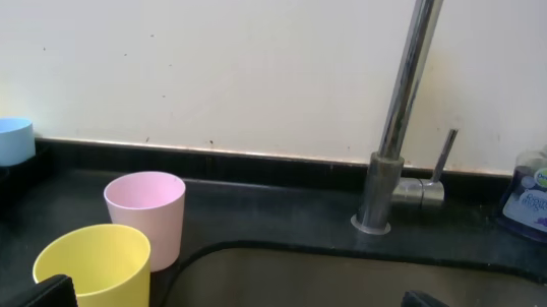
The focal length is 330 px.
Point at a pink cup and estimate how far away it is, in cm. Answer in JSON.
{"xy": [143, 194], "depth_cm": 34.6}
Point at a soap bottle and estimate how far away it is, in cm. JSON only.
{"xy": [530, 212], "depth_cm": 40.8}
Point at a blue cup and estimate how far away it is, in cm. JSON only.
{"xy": [4, 135], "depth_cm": 43.9}
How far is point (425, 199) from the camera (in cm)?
39.1
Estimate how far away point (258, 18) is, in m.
0.429
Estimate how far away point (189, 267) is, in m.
0.344
